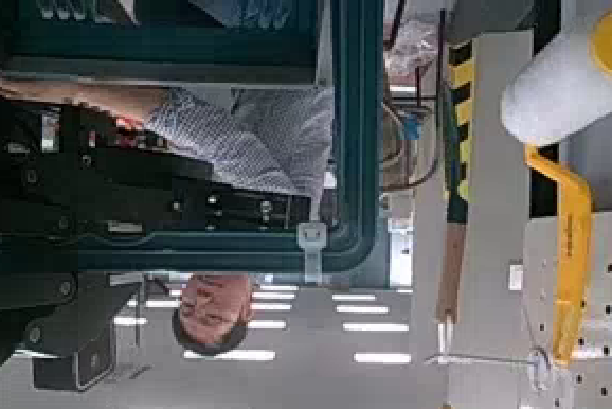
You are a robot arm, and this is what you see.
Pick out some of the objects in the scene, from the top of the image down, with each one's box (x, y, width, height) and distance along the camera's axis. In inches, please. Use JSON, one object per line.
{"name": "yellow handle tool", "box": [525, 146, 68, 221], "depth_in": 8.8}
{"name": "ceiling light", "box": [248, 320, 38, 11], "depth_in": 161.3}
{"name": "ceiling light", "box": [343, 322, 66, 11], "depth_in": 158.0}
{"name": "ceiling light", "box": [354, 352, 57, 12], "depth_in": 148.7}

